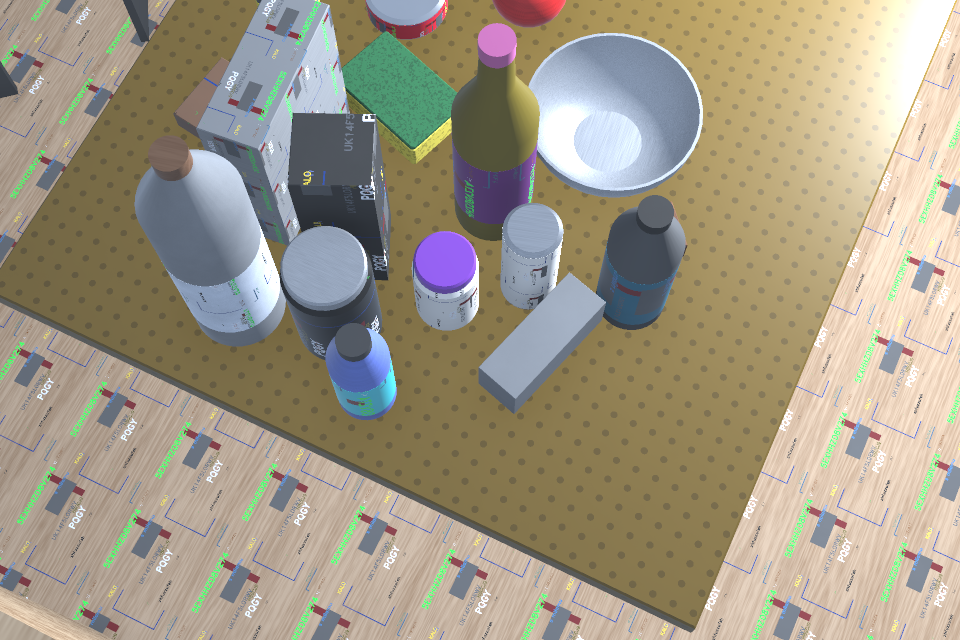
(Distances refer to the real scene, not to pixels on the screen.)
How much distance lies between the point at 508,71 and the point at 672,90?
31.4 cm

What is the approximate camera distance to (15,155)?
2245mm

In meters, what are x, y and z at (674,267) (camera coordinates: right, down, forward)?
(0.167, -0.045, 1.135)

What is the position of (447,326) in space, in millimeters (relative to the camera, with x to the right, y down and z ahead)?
(-31, 6, 1241)

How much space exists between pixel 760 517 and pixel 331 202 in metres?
1.149

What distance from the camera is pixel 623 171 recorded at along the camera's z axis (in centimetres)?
131.1

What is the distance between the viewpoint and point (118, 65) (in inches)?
90.78

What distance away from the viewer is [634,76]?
1324 mm

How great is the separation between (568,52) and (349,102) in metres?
0.224

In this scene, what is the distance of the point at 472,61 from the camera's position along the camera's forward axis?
4.460ft

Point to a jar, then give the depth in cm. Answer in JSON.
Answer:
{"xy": [328, 285], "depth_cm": 111.4}

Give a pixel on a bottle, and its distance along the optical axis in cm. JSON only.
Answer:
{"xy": [493, 138], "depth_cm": 110.5}

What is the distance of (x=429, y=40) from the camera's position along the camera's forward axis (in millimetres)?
1368

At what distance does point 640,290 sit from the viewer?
116.2 cm

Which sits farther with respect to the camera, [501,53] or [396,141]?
[396,141]

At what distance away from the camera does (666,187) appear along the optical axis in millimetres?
1310

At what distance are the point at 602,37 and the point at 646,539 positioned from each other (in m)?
0.486

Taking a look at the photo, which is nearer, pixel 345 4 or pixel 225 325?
pixel 225 325
